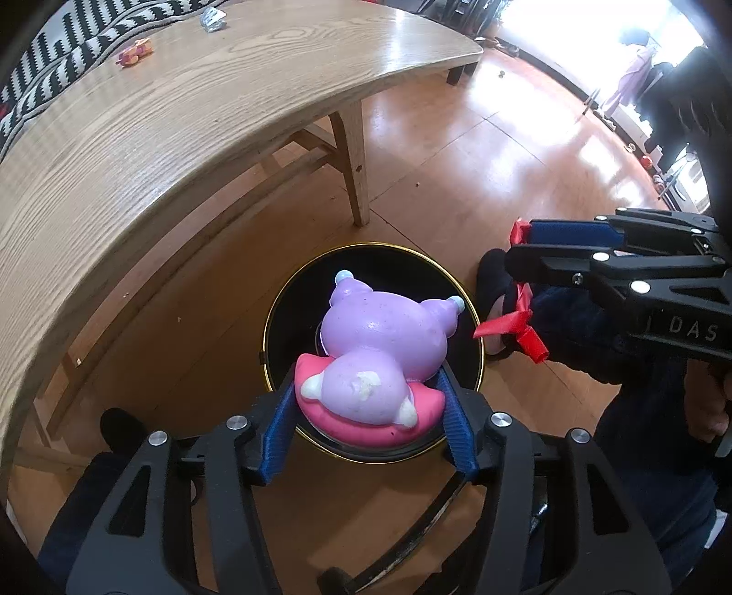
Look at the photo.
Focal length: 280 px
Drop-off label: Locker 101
Range to the wooden floor near (457, 174)? No need to be exact. Spell it out.
Answer:
seventy-seven centimetres
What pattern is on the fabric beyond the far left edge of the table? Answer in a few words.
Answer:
black and white zigzag stripes
How much farther from the viewer is the point at (584, 381) than the red scrap near (512, 325)? No need to be exact. Spell it out.
Answer:
forty-eight centimetres
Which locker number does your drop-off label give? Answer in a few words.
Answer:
Locker 101
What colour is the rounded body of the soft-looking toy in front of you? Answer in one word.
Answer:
Purple
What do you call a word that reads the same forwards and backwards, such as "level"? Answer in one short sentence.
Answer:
It is called a palindrome.
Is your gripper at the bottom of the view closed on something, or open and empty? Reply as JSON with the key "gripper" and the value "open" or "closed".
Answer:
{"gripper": "closed"}
